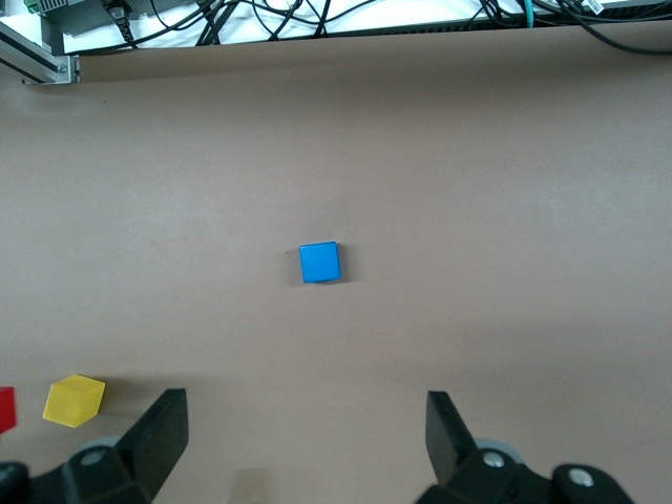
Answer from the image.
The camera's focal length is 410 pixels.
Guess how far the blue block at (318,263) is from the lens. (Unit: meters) Roughly 0.537 m from the viewpoint.
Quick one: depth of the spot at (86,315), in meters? Roughly 0.601 m.
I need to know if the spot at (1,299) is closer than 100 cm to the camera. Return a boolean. True
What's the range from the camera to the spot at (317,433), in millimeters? Approximately 587 mm.
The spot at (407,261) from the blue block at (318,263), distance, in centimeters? Around 13.2 cm, point to point.
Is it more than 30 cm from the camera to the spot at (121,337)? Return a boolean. True
